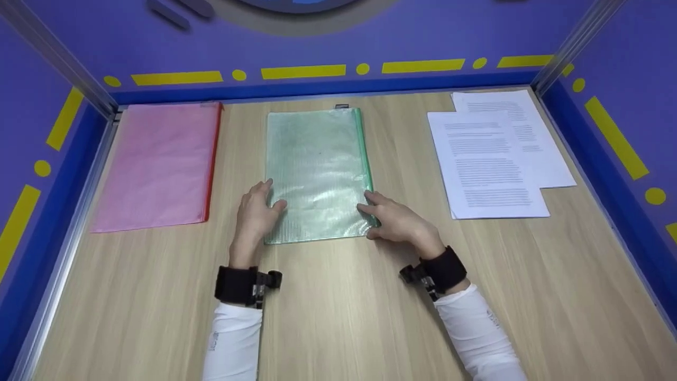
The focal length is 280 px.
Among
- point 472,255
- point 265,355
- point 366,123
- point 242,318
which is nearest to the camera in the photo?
point 242,318

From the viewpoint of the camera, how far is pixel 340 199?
624 millimetres

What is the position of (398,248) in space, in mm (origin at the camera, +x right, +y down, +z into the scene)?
(130, 128, 570)

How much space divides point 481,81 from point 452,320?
67.3 centimetres

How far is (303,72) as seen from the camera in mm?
733

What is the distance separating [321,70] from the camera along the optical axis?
2.396 ft

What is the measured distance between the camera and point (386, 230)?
1.686 ft

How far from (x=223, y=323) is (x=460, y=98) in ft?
2.474

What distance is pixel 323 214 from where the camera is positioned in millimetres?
604

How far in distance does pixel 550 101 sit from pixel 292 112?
2.422 feet

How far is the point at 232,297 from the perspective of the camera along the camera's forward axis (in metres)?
0.438

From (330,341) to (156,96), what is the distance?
2.434ft

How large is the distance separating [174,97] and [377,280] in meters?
0.693

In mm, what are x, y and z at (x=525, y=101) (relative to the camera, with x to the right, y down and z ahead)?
(511, -224, 748)

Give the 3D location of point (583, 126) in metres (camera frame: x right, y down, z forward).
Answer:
(0.628, -0.148, 0.706)

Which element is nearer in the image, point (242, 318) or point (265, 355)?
point (242, 318)

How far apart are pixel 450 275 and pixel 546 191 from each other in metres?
0.360

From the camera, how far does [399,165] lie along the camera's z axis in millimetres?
663

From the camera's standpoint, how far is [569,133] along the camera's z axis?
751 millimetres

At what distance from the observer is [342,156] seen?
0.673 m

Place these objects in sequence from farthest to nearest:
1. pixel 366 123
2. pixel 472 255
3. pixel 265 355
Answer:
pixel 366 123
pixel 472 255
pixel 265 355

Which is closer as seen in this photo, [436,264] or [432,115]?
[436,264]
